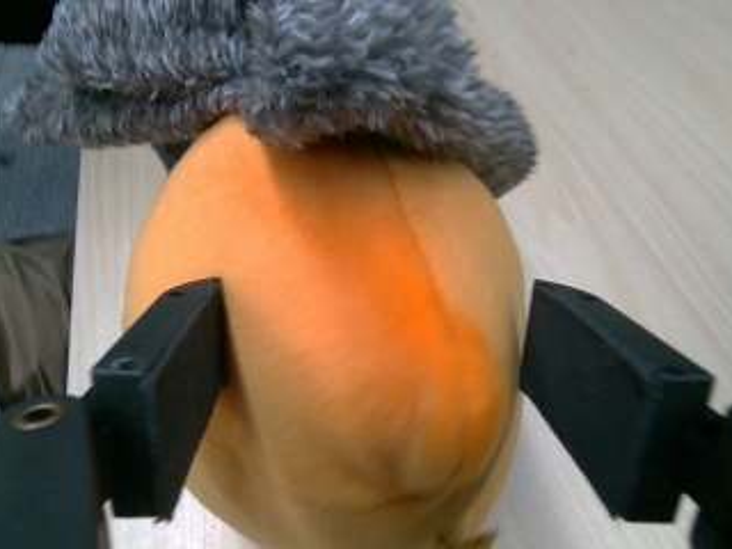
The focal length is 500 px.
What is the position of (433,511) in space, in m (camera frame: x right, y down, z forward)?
(0.014, 0.051, 0.107)

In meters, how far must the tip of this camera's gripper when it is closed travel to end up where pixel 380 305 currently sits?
0.029

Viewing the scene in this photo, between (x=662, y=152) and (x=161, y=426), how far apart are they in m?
0.344

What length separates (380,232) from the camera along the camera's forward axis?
8.8 centimetres

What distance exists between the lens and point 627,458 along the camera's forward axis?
7.2cm

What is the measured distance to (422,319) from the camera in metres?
0.084

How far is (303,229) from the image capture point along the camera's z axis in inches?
3.45

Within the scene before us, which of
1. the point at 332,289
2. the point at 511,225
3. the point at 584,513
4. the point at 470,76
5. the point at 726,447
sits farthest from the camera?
the point at 511,225

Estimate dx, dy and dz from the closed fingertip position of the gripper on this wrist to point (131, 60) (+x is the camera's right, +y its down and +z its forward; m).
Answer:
(-0.056, -0.058, 0.003)

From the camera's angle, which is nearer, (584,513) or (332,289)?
(332,289)

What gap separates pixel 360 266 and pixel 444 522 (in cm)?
6.3

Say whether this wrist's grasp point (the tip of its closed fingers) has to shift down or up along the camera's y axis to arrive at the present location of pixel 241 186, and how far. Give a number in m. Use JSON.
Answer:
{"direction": "up", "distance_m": 0.023}

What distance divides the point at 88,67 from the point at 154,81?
0.018 metres

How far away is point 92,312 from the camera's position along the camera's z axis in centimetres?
22.1

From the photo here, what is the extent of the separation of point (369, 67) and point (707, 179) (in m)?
0.297

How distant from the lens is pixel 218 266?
91mm

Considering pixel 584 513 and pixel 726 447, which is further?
pixel 584 513

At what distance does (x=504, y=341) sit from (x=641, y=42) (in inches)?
15.65

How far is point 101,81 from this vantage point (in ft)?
0.390

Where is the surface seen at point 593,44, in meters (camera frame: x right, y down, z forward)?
(0.170, -0.173, 0.387)

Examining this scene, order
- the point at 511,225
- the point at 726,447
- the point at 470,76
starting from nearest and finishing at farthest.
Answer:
the point at 726,447 → the point at 470,76 → the point at 511,225

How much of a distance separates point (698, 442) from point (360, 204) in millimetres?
60

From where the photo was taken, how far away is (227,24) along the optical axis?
0.112 metres

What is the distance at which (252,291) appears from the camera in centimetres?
8.8

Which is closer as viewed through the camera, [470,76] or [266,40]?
[266,40]

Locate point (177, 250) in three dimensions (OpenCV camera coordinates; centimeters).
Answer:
(-3.7, -0.5, 9.5)

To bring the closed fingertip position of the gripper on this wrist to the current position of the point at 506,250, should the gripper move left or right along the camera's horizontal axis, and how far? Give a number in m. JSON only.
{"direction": "right", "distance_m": 0.029}
